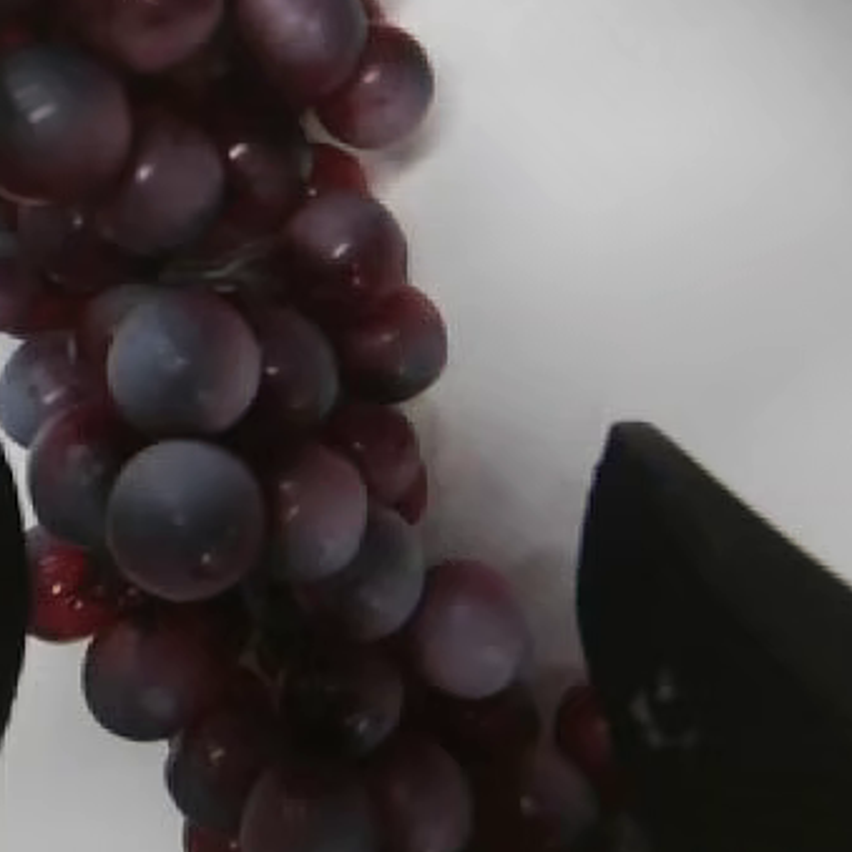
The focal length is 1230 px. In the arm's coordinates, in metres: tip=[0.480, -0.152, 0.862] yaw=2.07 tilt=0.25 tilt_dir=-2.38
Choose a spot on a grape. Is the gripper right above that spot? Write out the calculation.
Grape: pixel (49, 111)
Where the gripper would land: (316, 509)
Offset right in the image ≈ -0.025 m
Offset up in the image ≈ 0.041 m
Image right, in the arm's axes = (cos(yaw), sin(yaw)) = (cos(2.07), sin(2.07)) = (-0.479, 0.878)
Image up, in the arm's axes = (-sin(yaw), cos(yaw)) = (-0.878, -0.479)
Move = offset right · image right + offset up · image up = -0.025 · (-0.479, 0.878) + 0.041 · (-0.878, -0.479) = (-0.024, -0.042) m
New position = tip + move = (0.480, -0.152) + (-0.024, -0.042) = (0.456, -0.194) m
Distance to move = √((-0.024)² + (-0.042)²) = 0.048 m
Lined up (within 0.02 m)? 0.048 ≥ 0.02, so no
